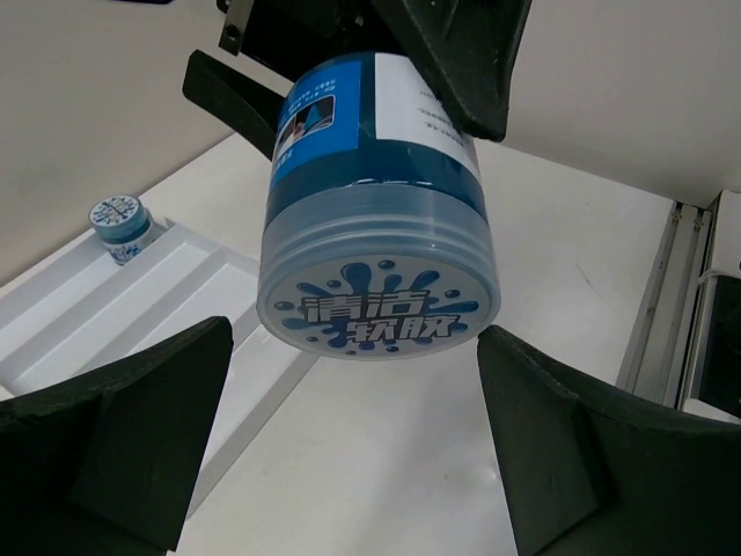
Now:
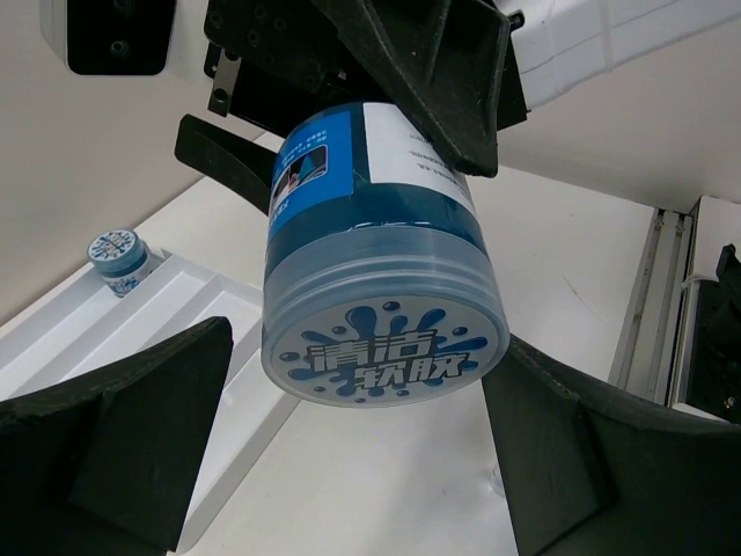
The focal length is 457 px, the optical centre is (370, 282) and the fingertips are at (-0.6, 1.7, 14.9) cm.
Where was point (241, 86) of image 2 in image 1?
[254, 23]
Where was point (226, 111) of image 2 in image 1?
[237, 50]
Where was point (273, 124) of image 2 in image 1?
[284, 67]
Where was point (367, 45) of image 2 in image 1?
out of view
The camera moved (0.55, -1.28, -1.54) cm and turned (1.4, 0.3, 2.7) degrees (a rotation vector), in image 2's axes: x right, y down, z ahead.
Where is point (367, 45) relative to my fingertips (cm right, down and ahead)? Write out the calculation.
Match in image 1: out of view, so can't triangulate
Depth ≈ 13.6 cm
Right of the camera = (x - centre x) × depth / focal length = (367 - 370) × 13.6 / 457 = -0.1 cm
Down from the camera = (y - centre y) × depth / focal length = (45 - 282) × 13.6 / 457 = -7.1 cm
Offset = (right, down, depth) - fingertips = (-0.1, -7.1, 13.6) - (-0.6, 1.7, 14.9) = (0.5, -8.8, -1.3) cm
Is that point where the fingertips would close? no
